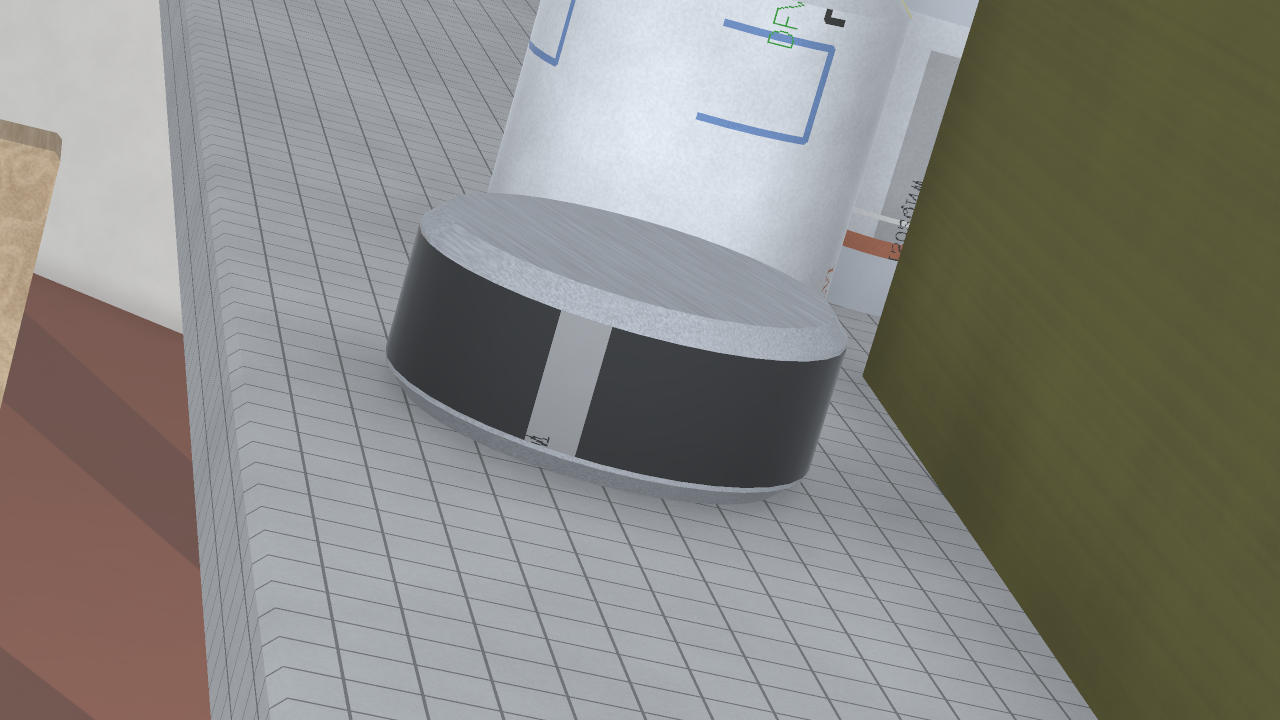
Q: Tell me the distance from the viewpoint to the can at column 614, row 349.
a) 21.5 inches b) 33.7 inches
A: a)
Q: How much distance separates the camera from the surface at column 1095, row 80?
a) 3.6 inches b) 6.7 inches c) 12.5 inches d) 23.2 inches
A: d)
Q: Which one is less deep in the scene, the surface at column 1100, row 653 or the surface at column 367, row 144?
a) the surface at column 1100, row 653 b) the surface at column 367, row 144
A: a)
